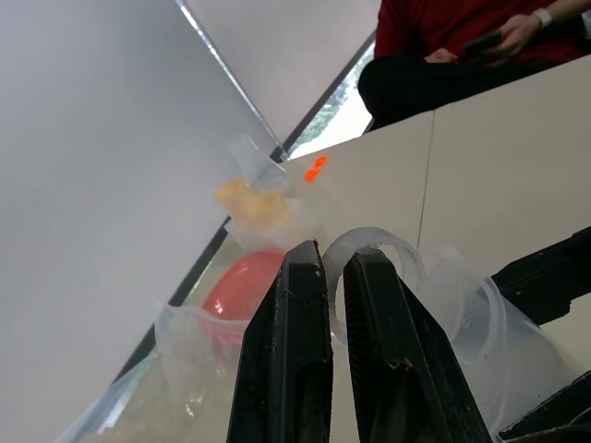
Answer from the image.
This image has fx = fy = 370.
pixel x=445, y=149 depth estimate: 52cm
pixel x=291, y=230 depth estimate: 50cm
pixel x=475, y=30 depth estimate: 89cm
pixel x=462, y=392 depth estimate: 6cm
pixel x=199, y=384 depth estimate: 38cm
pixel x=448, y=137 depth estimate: 53cm
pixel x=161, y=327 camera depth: 44cm
